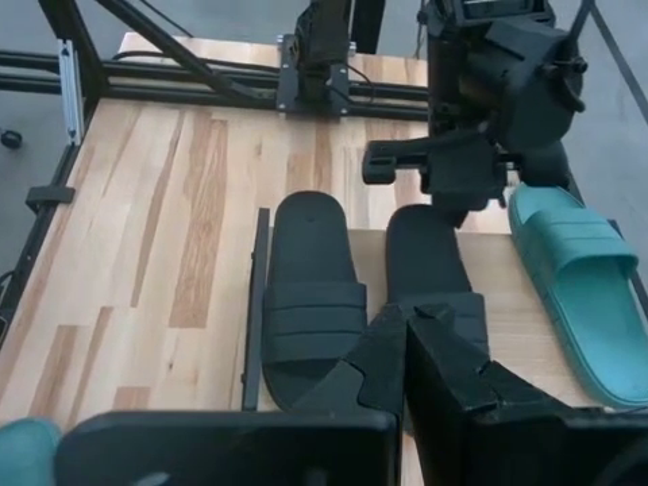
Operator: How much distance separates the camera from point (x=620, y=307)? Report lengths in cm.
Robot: Maybe 42.4 cm.
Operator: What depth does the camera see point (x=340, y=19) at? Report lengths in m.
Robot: Maybe 0.632 m.
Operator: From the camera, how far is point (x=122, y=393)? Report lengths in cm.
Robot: I'd say 52.8 cm.
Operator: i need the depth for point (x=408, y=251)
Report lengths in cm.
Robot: Somewhere near 43.7 cm.
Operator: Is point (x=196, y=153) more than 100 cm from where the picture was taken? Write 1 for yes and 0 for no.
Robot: 0
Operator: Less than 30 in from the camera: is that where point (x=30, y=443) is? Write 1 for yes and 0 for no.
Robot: 1
